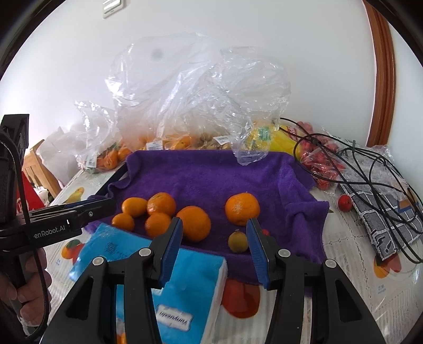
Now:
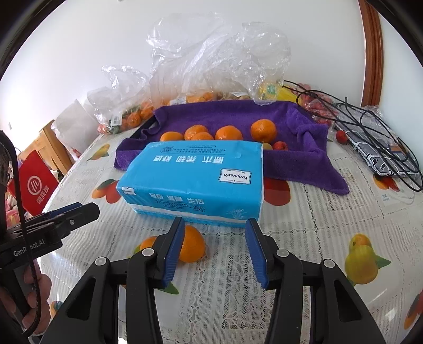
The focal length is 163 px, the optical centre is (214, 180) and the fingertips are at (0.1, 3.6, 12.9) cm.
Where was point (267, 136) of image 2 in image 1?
[245, 219]
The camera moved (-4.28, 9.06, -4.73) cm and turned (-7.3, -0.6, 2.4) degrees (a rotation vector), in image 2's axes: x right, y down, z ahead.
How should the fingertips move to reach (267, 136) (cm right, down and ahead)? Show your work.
In image 1: (245, 219)
Lens distortion: too large to triangulate
Estimated depth ≈ 24.1 cm
Right of the camera ≈ 8.4 cm
Down from the camera ≈ -7.0 cm
Offset = (right, down, depth) - fingertips = (8.4, -7.0, 24.1) - (0.1, 3.6, 12.9) = (8.3, -10.6, 11.2) cm
Would closing now pinch that exact spot? no
